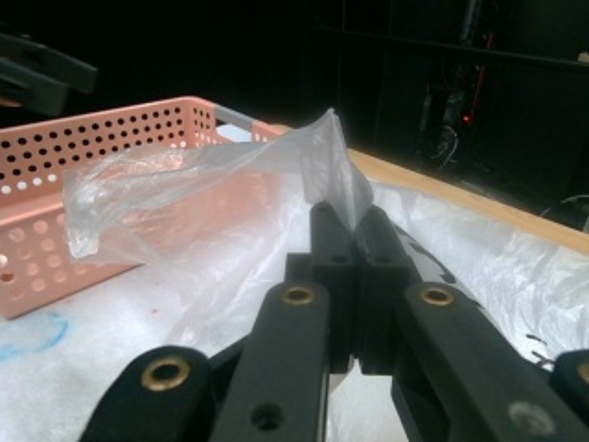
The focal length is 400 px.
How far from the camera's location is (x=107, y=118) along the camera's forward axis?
49.3 centimetres

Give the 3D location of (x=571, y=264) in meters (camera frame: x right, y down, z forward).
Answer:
(0.235, 0.037, 0.327)

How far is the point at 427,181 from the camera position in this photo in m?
0.554

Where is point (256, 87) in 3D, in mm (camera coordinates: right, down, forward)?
(-120, -431, 1297)

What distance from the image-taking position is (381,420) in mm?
230

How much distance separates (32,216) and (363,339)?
28.3 centimetres

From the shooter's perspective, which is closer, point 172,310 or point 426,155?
point 172,310

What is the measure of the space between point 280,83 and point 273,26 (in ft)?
0.589

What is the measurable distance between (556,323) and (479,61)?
931mm

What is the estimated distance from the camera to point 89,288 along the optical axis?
340 mm

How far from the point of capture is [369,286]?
7.8 centimetres

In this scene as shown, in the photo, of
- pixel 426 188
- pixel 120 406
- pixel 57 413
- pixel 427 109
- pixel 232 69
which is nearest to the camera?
pixel 120 406

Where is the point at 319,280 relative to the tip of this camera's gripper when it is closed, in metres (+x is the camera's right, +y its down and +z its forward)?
(-0.009, 0.006, -0.032)

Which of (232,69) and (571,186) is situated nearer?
(232,69)

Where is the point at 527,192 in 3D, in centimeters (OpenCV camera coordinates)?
(101.7, -12.5, 169.5)

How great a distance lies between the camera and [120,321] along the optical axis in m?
0.305

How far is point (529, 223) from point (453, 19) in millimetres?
1690

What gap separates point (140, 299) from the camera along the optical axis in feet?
1.070

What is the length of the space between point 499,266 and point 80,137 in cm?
47.4

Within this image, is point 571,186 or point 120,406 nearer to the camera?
point 120,406

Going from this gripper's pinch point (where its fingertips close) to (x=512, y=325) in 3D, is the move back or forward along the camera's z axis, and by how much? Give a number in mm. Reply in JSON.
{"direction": "forward", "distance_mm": 176}

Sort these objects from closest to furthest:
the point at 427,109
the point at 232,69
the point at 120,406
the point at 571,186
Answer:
the point at 120,406
the point at 232,69
the point at 571,186
the point at 427,109

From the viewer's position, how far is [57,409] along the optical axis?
0.799ft

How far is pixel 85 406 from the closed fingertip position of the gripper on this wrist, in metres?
0.219

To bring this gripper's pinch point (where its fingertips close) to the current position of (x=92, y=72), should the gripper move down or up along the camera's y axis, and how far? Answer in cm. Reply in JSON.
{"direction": "up", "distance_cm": 13.9}

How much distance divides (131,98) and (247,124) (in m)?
0.654

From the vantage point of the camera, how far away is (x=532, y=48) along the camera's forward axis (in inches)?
67.94
